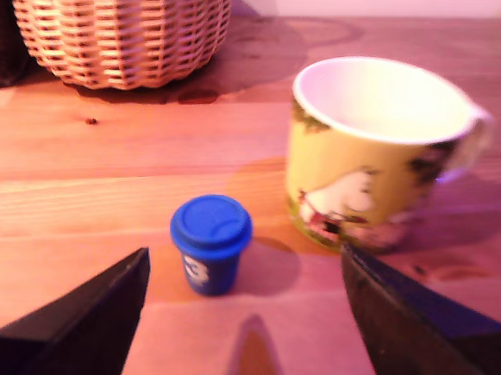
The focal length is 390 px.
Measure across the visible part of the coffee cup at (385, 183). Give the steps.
Physical span ≈ 10.1 cm
Opposite edges: (381, 250), (395, 61)
Span in the image = √((395 - 381)² + (250 - 61)²) = 190 px
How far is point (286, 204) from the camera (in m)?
0.235
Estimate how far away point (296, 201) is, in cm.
21.0
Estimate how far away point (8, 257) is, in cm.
20.0
